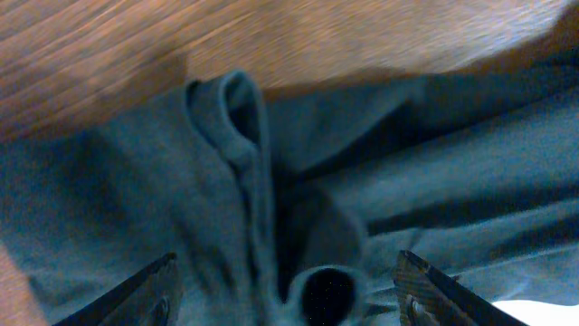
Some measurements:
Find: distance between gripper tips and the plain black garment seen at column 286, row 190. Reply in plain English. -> The separation between the fingertips and the plain black garment seen at column 286, row 190 measures 1.8 inches.
